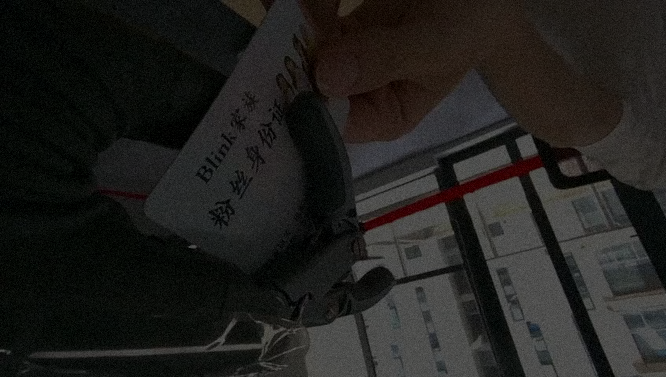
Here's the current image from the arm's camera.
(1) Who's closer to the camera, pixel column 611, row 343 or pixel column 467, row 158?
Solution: Pixel column 611, row 343
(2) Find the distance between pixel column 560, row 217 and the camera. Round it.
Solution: About 3.0m
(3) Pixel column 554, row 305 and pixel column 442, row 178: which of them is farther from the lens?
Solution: Pixel column 442, row 178
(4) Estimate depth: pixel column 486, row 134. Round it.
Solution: About 3.2m
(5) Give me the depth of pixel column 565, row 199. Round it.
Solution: About 3.0m
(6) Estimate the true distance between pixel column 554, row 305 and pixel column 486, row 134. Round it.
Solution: About 1.6m
